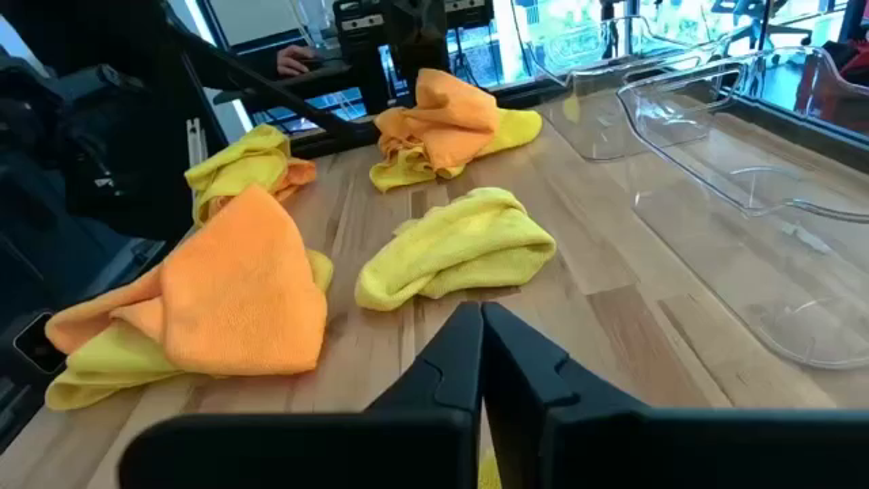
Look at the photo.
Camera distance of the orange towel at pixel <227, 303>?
roughly 34.5 centimetres
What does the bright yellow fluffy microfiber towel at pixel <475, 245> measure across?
roughly 6.9 centimetres
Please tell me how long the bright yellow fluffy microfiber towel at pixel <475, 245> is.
roughly 14.4 centimetres
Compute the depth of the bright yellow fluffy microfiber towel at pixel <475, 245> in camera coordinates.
roughly 35.0 centimetres
